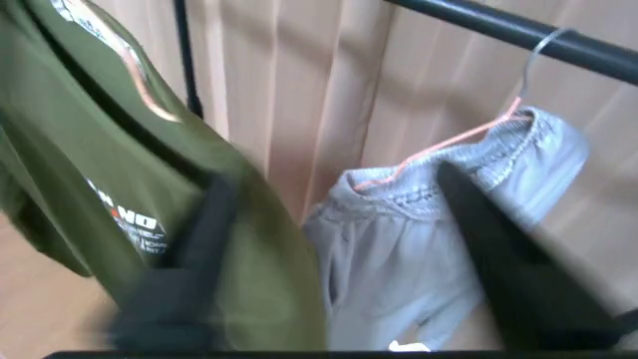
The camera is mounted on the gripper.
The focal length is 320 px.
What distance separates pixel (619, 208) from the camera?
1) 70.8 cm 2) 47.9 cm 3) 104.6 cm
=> 2
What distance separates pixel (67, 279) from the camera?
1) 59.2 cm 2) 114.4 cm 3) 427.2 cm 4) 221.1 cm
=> 2
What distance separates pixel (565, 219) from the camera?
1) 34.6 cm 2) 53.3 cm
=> 2
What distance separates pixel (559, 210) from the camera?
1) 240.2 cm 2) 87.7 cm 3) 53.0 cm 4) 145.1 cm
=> 3
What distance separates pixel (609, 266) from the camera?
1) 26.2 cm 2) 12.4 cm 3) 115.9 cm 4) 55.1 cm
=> 4
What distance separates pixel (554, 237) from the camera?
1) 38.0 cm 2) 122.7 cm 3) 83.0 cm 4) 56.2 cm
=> 4
